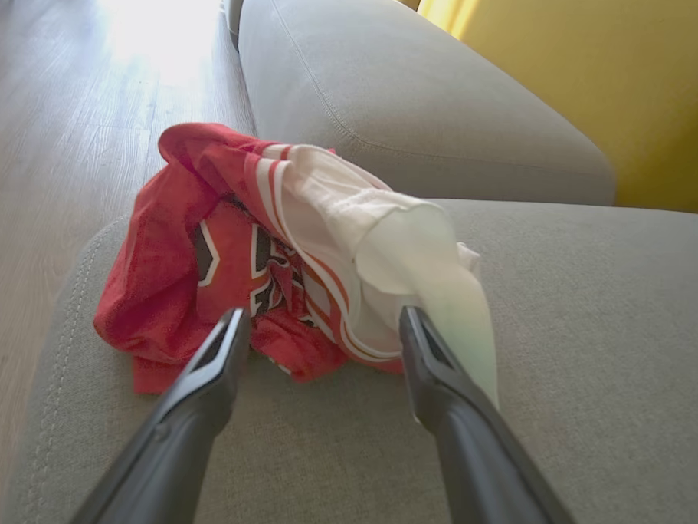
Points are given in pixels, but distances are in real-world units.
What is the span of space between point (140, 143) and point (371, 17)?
688 mm

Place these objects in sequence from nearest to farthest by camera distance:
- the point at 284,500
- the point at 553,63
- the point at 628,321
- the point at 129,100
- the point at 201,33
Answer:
1. the point at 284,500
2. the point at 628,321
3. the point at 553,63
4. the point at 129,100
5. the point at 201,33

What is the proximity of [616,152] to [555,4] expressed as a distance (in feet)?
1.319

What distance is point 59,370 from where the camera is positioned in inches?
8.34

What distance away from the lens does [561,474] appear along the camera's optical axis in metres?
0.209

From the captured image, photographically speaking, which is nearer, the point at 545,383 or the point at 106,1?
the point at 545,383

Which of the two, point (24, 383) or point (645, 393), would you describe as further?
point (24, 383)

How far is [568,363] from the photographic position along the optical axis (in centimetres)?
27.1

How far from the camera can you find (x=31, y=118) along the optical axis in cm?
93.9

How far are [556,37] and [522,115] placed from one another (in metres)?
0.342

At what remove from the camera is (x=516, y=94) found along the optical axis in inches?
30.44

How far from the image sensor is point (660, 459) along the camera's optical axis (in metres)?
0.234

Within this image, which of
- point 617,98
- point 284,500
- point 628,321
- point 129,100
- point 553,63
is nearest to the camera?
point 284,500

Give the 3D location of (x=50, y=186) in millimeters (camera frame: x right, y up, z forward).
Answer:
(-653, 165, 778)

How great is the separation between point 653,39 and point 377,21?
570mm

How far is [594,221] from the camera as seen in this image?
1.489ft

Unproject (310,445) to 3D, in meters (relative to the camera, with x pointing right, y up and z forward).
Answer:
(-0.019, -0.090, 0.188)

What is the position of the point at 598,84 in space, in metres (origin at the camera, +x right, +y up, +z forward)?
(0.489, 0.348, 0.774)

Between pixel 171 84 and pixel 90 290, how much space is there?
1282mm

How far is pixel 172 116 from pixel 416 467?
121.6cm

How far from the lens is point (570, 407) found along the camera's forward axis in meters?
0.244

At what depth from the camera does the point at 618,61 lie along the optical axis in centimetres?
74.5

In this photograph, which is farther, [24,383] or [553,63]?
[553,63]
